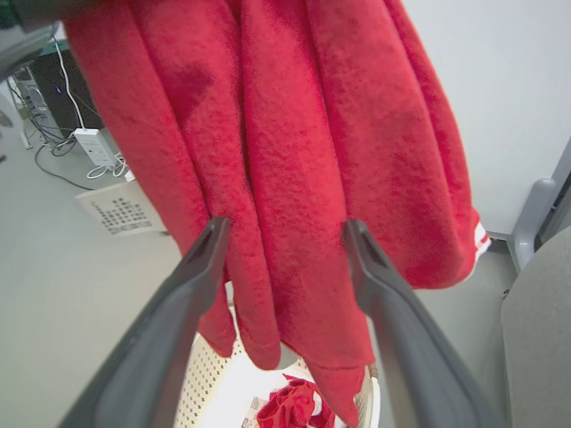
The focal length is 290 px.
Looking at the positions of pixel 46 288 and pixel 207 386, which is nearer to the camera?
pixel 207 386

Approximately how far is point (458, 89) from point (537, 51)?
13.6cm

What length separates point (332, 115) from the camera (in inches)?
4.42

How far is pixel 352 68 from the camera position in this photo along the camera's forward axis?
0.104m

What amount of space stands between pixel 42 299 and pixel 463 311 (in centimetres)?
104.0

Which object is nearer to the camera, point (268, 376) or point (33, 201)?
point (268, 376)

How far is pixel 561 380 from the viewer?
0.933ft

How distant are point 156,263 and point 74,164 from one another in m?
0.940

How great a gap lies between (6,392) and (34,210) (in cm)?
77.4

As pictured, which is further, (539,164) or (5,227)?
(5,227)

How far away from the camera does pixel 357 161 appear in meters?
0.117

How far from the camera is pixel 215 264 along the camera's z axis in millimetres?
88

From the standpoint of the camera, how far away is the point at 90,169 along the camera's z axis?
51.92 inches

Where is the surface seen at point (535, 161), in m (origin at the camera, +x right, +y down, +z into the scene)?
(0.522, -0.110, 0.580)

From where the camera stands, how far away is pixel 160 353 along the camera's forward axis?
6.2cm

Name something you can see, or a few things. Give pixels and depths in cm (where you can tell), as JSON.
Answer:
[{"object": "hanging clothing", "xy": [297, 148], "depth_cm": 10.8}, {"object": "printed sheet", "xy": [118, 214]}, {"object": "basket", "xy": [207, 381], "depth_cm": 51.5}]

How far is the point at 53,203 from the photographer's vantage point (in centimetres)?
113.3

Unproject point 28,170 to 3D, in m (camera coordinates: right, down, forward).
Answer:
(-1.264, -0.212, 1.396)
